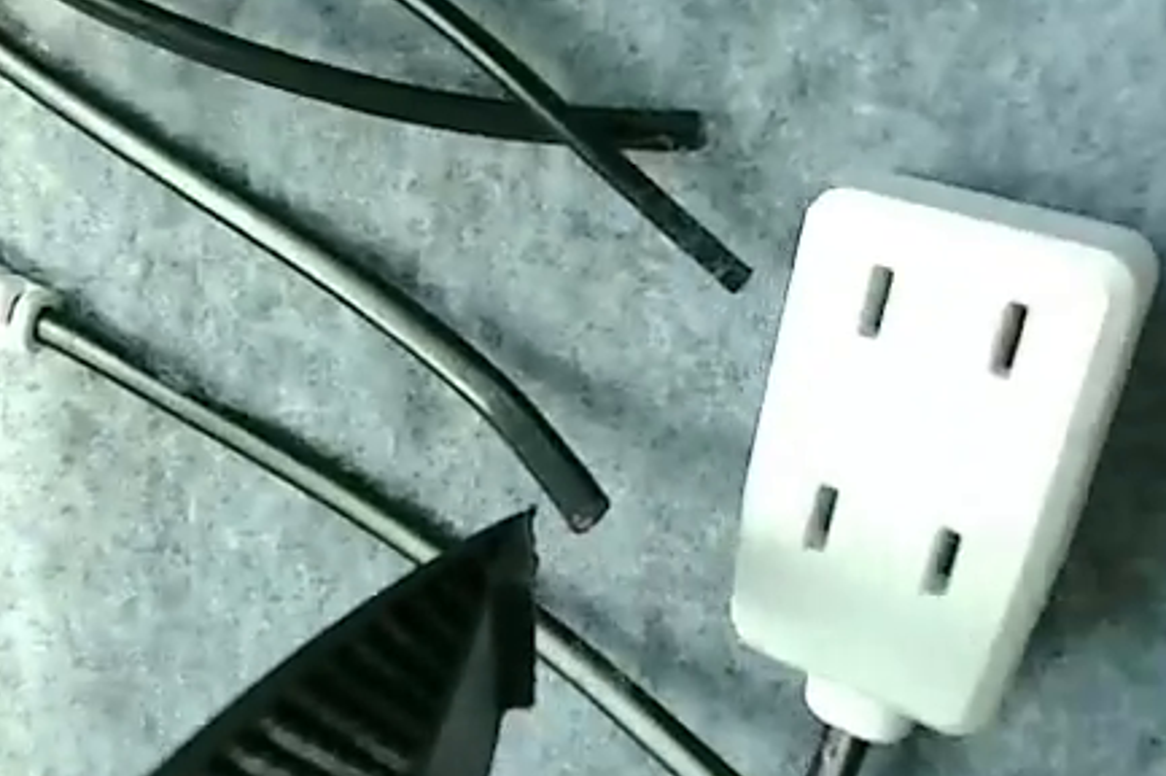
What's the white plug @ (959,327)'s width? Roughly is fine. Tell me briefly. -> 1 inch
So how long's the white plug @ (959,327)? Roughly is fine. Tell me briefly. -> It's 2 inches long.
